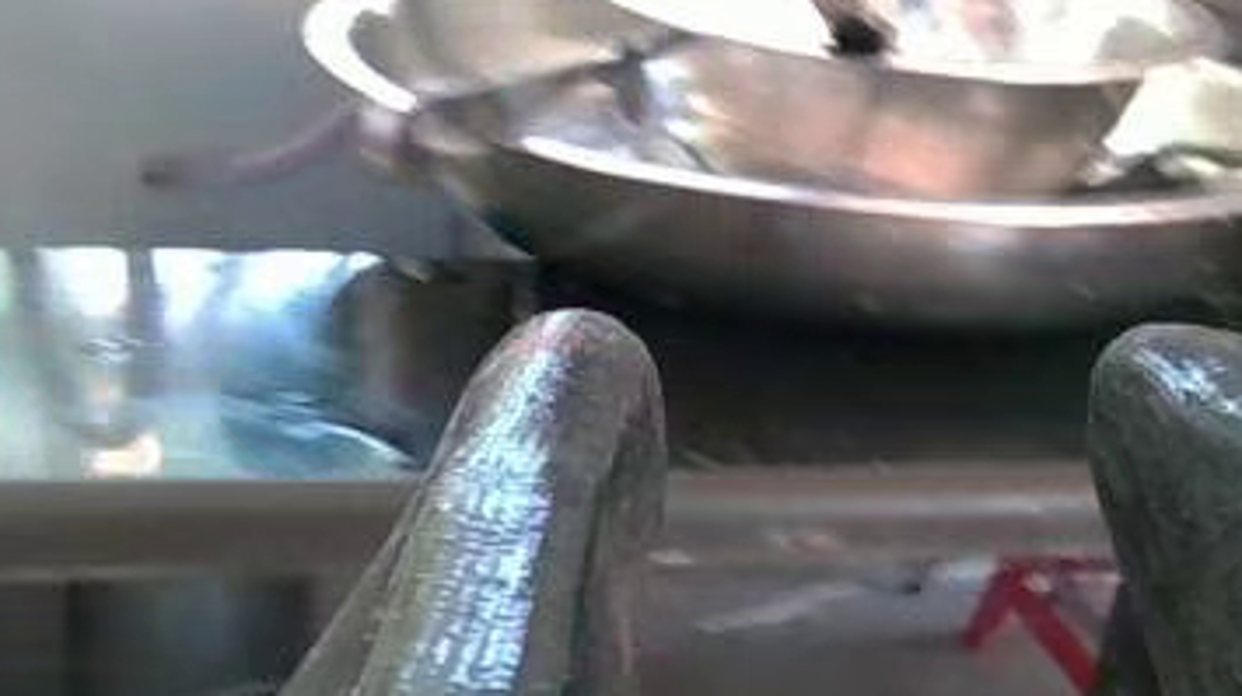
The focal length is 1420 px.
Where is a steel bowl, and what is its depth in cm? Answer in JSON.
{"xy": [589, 187], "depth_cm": 21.5}
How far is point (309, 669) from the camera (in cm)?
6.6
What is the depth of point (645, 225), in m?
0.216
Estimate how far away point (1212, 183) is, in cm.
24.1
